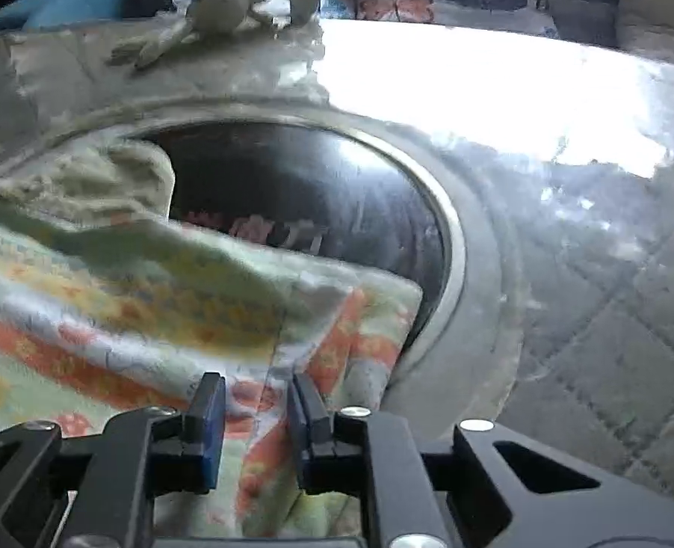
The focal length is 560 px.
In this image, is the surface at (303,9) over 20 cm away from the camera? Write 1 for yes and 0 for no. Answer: 1
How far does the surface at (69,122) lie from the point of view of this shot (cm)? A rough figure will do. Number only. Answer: 35
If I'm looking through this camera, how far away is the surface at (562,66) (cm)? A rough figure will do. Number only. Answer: 43
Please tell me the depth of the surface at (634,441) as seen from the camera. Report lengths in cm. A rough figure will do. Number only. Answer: 17
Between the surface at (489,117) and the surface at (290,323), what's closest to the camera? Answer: surface at (290,323)
